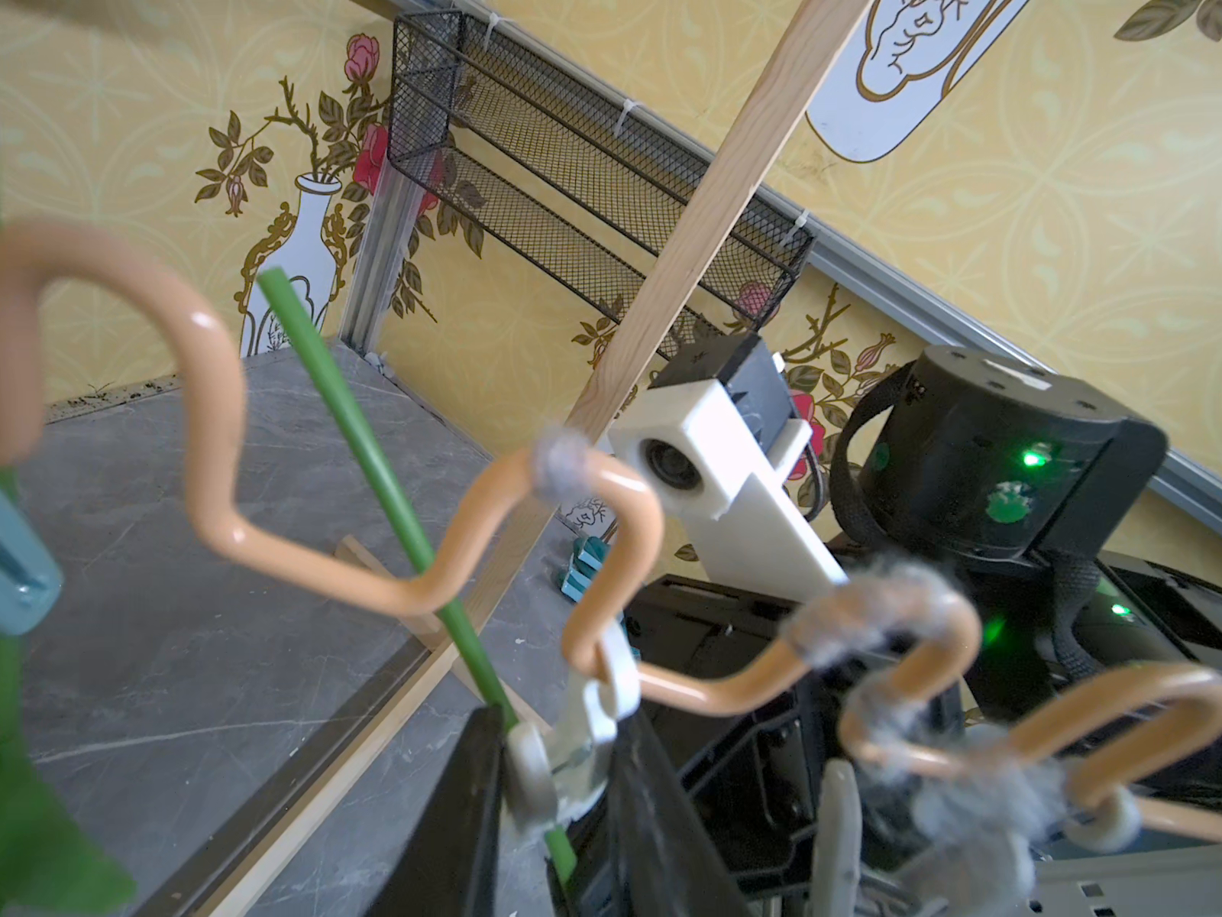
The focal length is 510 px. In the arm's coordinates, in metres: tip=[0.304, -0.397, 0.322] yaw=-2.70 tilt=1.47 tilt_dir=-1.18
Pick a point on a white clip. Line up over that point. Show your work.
White clip: pixel (596, 715)
Where the gripper would land: (548, 734)
Offset right in the picture ≈ 0.001 m
Offset up in the picture ≈ -0.004 m
Picture right, in the arm's axes = (cos(yaw), sin(yaw)) = (cos(-2.70), sin(-2.70)) = (-0.904, -0.427)
Picture up, in the arm's axes = (-sin(yaw), cos(yaw)) = (0.427, -0.904)
Move = offset right × picture right + offset up × picture up = 0.001 × (-0.904, -0.427) + (-0.004) × (0.427, -0.904) = (-0.003, 0.003) m
Goal = tip + move = (0.304, -0.397) + (-0.003, 0.003) = (0.301, -0.394) m
Length of the move = √((-0.003)² + 0.003²) = 0.004 m
Lined up before moving (within 0.02 m)? 0.004 < 0.02, so yes
